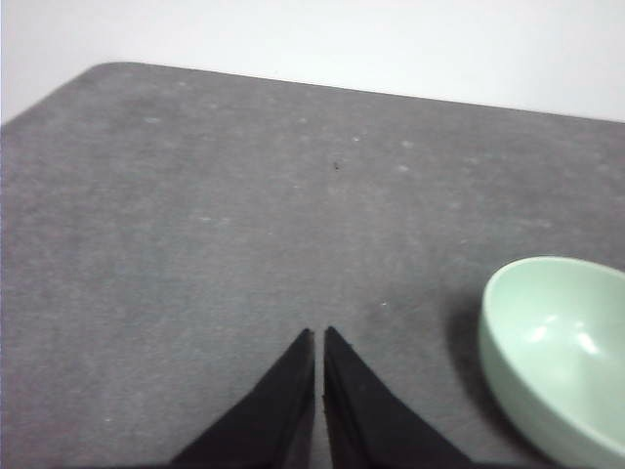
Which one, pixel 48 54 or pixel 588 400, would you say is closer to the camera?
pixel 588 400

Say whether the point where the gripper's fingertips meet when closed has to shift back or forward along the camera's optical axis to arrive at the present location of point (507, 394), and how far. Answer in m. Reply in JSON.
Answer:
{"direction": "forward", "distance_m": 0.093}

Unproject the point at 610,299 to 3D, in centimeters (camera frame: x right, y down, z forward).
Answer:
(18.4, 4.1, 28.1)

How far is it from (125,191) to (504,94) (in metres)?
0.598

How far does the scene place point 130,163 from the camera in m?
0.416

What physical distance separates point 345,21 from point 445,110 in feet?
0.644

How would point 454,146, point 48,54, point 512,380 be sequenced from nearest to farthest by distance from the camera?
point 512,380, point 454,146, point 48,54

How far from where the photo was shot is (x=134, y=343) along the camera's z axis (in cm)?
25.0

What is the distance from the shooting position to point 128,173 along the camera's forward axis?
0.401 m

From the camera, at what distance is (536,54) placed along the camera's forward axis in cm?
67.4

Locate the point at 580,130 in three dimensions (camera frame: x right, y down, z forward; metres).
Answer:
(0.392, -0.158, 0.671)

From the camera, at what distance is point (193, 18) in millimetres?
628

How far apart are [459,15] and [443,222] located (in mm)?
394

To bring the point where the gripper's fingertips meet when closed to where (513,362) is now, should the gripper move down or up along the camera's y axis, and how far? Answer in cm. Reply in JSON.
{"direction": "down", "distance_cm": 2.9}

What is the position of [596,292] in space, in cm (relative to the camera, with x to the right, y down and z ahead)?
(17.6, 3.7, 28.4)

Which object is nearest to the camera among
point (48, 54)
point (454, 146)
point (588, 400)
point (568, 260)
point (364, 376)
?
point (364, 376)

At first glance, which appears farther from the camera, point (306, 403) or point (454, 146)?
point (454, 146)

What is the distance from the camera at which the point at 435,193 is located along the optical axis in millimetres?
448

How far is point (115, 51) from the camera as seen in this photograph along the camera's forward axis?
2.124ft

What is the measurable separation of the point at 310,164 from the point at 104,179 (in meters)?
0.196

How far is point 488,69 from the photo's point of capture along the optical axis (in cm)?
68.7

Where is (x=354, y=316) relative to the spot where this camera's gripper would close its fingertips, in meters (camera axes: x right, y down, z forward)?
(0.021, 0.024, 0.168)

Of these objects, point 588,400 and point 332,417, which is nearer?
point 332,417

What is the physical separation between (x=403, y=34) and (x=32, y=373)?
2.036 feet

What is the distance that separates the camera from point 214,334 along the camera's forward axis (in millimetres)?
263

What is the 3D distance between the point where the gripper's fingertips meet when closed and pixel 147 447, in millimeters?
133

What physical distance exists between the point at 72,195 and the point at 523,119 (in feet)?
2.024
